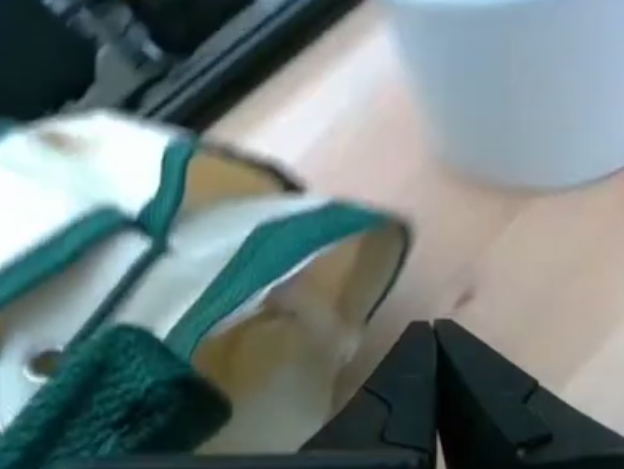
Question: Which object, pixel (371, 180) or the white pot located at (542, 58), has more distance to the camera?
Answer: Pixel (371, 180)

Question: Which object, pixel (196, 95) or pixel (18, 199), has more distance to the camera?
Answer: Pixel (196, 95)

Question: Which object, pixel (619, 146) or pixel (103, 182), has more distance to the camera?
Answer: Pixel (619, 146)

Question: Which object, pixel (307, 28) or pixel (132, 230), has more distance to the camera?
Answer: Pixel (307, 28)

